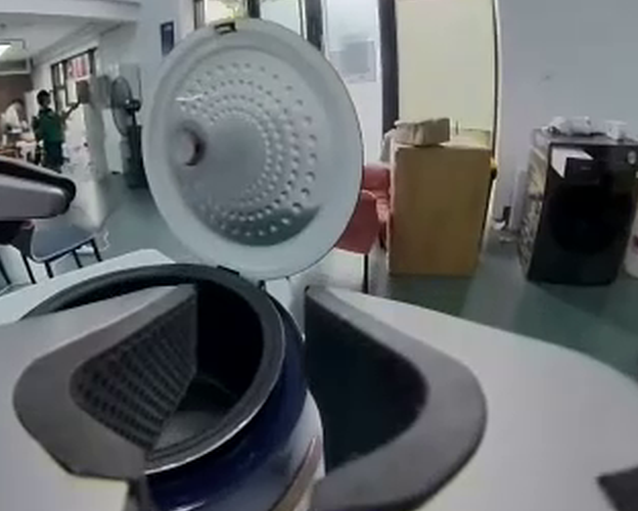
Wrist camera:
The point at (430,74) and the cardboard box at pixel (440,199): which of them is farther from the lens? The point at (430,74)
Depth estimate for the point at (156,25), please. Roughly 297 centimeters
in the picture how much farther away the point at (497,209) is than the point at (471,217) Roughly 83 centimeters
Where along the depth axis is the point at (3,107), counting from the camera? Roughly 396 centimeters
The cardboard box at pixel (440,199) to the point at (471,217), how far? Roughly 22 centimeters
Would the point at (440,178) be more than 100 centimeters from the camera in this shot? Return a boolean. True
